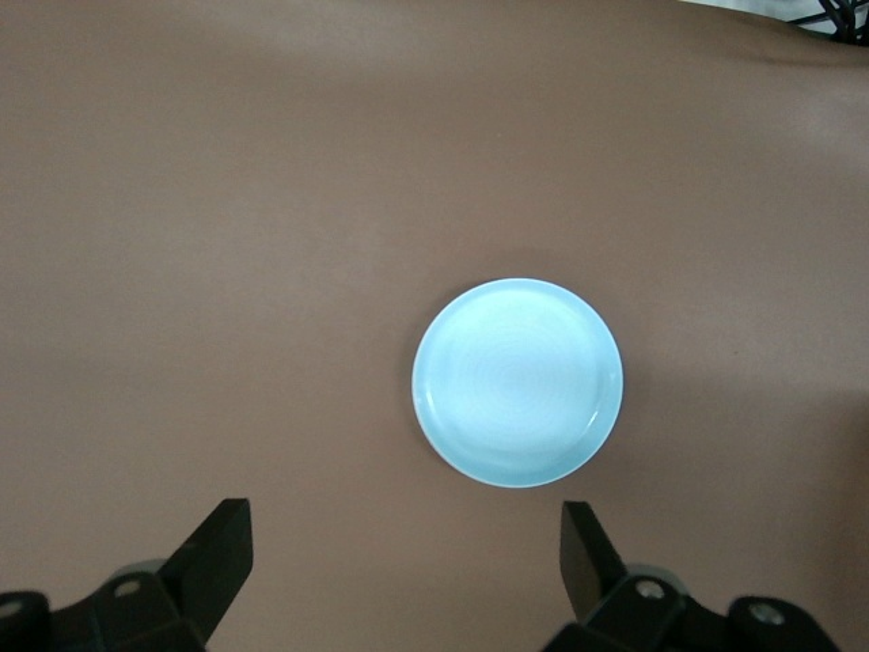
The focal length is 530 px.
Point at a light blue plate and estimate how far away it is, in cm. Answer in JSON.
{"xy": [518, 366], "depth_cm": 47.8}
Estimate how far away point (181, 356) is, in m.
0.485
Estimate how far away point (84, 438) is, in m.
0.487
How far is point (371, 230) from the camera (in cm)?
48.2
